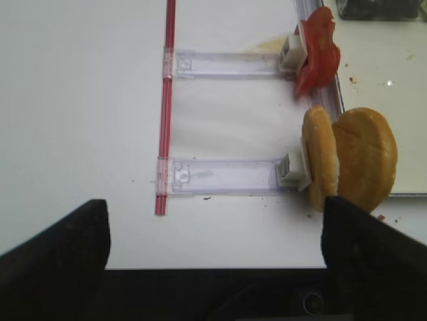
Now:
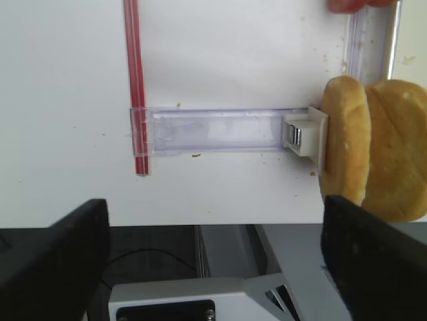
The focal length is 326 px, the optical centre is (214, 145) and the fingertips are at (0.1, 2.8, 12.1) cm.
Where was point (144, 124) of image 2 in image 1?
[166, 168]
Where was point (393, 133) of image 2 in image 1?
[352, 138]
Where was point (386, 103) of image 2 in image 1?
[343, 124]
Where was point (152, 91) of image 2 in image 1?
[175, 148]
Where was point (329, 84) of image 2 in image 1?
[304, 117]
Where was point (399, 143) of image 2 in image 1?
[357, 140]
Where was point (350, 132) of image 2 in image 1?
[319, 128]
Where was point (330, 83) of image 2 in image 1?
[304, 115]
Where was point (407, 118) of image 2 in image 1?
[358, 122]
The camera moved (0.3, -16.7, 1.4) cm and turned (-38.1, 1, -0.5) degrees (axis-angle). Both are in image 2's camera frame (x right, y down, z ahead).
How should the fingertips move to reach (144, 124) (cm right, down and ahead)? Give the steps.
Match in image 1: (166, 168)
Lens distortion: small
Without the rotation = (166, 168) rotated by (38.1, -1, 0.5) degrees = (150, -76)
Parallax in y = -76 - 124 = -200 px
Pixels from centre = -76 - 145 = -221 px
Depth = (focal length * move down - pixels from centre * move ahead) / parallax = (326 * (-16.7) - (-221) * 1.4) / (-200) = (-5444.2 - (-309.4)) / (-200) = -5134.8 / (-200) = 25.7 cm
Right of the camera = (x - centre x) * depth / focal length = (144 - 214) * 25.7 / 326 = -5.5 cm
Down from the camera = (y - centre y) * depth / focal length = (124 - 145) * 25.7 / 326 = -1.7 cm
Offset = (right, down, depth) - fingertips = (-5.5, -1.7, 25.7) - (0.1, 2.8, 12.1) = (-5.6, -4.5, 13.6) cm
Between the fingers? no
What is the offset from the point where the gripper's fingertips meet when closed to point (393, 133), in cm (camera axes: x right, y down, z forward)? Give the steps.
Match in image 1: (352, 138)
Lens distortion: small
Without the rotation = (352, 138) rotated by (38.1, -1, 0.5) degrees = (385, -119)
Parallax in y = -119 - 133 = -252 px
Pixels from centre = -119 - 145 = -264 px
Depth = (focal length * move down - pixels from centre * move ahead) / parallax = (326 * (-16.7) - (-264) * 1.4) / (-252) = (-5444.2 - (-369.6)) / (-252) = -5074.6 / (-252) = 20.1 cm
Right of the camera = (x - centre x) * depth / focal length = (393 - 214) * 20.1 / 326 = 11.0 cm
Down from the camera = (y - centre y) * depth / focal length = (133 - 145) * 20.1 / 326 = -0.7 cm
Offset = (right, down, depth) - fingertips = (11.0, -0.7, 20.1) - (0.1, 2.8, 12.1) = (10.9, -3.5, 8.0) cm
Between the fingers? no
